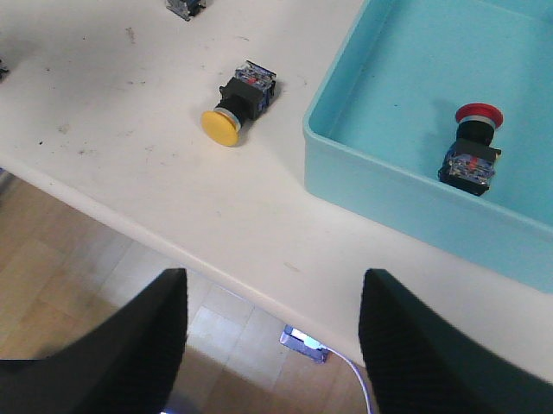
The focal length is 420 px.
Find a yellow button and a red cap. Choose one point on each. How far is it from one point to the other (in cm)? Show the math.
Yellow button: pixel (219, 127), depth ≈ 37.1 cm
Red cap: pixel (482, 109), depth ≈ 37.3 cm
Gap across the image ≈ 22.9 cm
Depth gap = 37.3 - 37.1 = 0.2 cm
Distance = √(gap across the image² + depth gap²) = √(22.9² + 0.2²) = 22.9 cm
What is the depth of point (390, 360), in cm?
9.4
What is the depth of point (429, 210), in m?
0.304
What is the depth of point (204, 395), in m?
1.036
